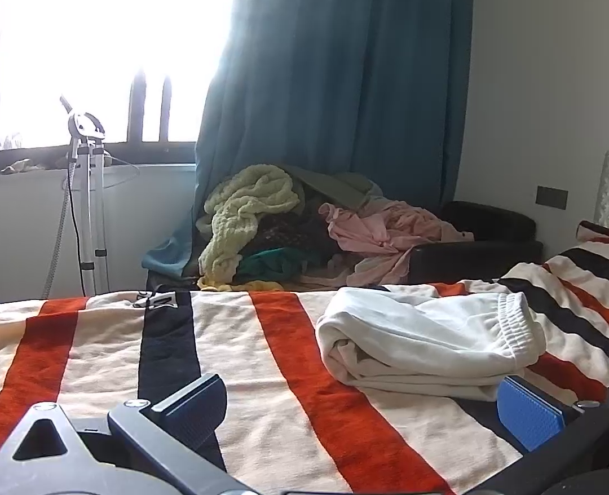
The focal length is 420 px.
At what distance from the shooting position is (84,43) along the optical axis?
1654 mm

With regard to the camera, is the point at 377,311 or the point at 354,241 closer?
the point at 377,311

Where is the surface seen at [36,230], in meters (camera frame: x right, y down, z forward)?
(-1.194, -0.094, 1.600)

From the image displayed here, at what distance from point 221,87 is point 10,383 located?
152.2cm

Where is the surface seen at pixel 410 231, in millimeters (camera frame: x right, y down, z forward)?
(425, -67, 1672)

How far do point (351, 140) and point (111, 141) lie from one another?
1155 mm

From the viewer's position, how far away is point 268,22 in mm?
1738

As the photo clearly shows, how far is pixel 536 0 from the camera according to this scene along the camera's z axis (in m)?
1.66

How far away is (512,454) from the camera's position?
40.2 centimetres

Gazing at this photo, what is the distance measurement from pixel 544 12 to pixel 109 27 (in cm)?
211.3

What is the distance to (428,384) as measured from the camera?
0.55 metres

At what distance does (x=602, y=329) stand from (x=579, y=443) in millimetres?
935

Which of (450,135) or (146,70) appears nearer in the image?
(146,70)

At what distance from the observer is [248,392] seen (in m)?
0.51

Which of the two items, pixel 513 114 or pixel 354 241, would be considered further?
pixel 513 114

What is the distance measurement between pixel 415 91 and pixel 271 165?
93.0cm

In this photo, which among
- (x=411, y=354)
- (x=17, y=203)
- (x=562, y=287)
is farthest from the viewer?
(x=17, y=203)

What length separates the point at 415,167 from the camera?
2223 millimetres

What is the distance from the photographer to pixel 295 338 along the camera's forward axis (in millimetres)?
681

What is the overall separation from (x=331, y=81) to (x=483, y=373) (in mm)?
1701

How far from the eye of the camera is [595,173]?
1474 mm

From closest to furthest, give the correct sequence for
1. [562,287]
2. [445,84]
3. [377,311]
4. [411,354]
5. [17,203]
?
1. [411,354]
2. [377,311]
3. [562,287]
4. [17,203]
5. [445,84]

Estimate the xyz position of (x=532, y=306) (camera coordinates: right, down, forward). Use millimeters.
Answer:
(526, 134, 878)
